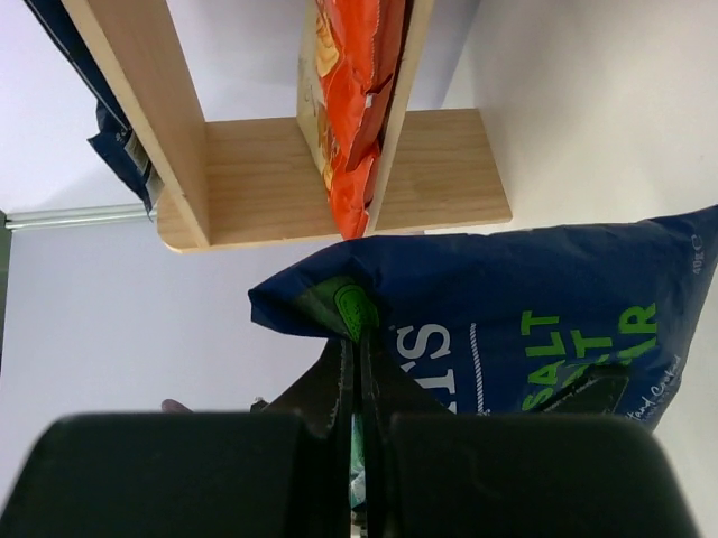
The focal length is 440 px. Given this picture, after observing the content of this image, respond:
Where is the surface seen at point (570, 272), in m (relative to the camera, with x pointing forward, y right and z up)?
(0.155, 0.073, 0.000)

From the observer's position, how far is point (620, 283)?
16.0cm

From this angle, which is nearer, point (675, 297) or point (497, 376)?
point (497, 376)

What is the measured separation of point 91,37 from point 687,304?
1.163 feet

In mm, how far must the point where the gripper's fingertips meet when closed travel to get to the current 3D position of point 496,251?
54

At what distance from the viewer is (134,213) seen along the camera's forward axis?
3.338 ft

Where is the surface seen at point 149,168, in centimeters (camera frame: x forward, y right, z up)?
(41.8, -20.5, 10.1)

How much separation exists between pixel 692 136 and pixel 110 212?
107.9 cm

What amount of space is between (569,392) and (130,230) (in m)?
1.061

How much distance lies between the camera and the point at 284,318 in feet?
0.433

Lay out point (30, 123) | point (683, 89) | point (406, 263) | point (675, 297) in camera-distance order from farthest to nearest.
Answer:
1. point (30, 123)
2. point (683, 89)
3. point (675, 297)
4. point (406, 263)

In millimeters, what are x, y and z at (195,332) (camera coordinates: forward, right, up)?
(943, -361, -126)

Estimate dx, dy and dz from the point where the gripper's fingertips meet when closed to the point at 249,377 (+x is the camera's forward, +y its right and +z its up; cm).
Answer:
(77.0, -23.7, -19.7)

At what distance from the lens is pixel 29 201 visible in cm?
93.4

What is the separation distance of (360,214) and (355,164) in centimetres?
9.3

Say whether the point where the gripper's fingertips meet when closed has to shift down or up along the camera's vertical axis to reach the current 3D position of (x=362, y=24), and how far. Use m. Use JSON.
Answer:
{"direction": "up", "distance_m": 0.173}

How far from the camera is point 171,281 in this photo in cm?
97.7

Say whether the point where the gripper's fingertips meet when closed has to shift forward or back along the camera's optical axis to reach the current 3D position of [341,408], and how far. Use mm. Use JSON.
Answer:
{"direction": "back", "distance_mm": 71}

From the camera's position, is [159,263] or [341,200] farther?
[159,263]

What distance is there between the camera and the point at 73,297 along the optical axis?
0.946 m

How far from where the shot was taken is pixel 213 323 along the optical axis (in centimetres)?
95.3

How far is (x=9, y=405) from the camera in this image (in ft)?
2.826

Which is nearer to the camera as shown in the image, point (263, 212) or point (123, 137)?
point (123, 137)

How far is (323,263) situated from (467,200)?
524 mm

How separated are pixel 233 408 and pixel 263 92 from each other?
614mm

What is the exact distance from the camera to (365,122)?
0.346 metres

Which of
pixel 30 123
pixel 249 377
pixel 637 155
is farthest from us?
pixel 249 377
